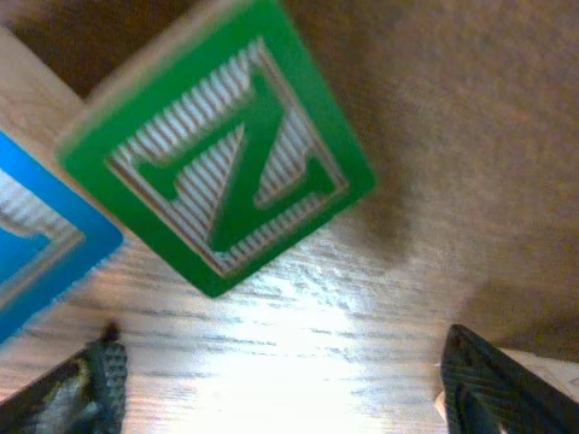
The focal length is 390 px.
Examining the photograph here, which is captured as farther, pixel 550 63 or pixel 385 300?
pixel 385 300

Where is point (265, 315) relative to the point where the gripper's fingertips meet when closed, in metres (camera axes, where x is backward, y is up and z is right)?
(-0.008, 0.008, 0.000)

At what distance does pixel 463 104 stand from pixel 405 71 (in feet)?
0.057

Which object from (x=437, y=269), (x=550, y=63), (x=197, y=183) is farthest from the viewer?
(x=437, y=269)

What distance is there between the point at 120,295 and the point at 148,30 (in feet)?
0.187

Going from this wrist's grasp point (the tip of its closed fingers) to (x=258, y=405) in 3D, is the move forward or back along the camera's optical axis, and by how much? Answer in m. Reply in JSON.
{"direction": "forward", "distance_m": 0.024}

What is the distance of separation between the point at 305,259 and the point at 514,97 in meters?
0.061

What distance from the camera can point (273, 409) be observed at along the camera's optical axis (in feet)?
0.400

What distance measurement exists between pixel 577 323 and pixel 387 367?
2.89 inches

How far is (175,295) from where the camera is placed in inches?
3.63

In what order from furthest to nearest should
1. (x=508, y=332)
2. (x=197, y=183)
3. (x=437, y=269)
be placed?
(x=508, y=332), (x=437, y=269), (x=197, y=183)

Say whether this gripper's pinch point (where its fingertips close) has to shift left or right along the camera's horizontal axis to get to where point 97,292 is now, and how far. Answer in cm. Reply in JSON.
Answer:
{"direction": "left", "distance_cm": 3.8}

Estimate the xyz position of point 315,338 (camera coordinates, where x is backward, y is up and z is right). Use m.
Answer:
(-0.112, -0.034, 0.007)

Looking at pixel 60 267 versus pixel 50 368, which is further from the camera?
pixel 50 368

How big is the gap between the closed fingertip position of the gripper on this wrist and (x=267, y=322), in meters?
0.011

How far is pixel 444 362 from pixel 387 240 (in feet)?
0.102

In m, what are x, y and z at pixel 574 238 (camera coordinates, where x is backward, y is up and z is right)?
(-0.121, -0.006, 0.085)

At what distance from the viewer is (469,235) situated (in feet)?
0.357

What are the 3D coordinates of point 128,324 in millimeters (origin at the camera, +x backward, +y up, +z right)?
(-93, -26, -39)

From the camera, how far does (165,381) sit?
0.104 metres

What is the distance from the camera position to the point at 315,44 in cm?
7.4

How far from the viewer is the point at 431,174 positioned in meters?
0.096

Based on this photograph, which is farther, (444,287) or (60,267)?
(444,287)

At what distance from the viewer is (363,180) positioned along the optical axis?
5.4 cm

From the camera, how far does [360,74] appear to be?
0.079 metres

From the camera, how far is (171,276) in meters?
0.090

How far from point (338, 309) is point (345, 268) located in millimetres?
14
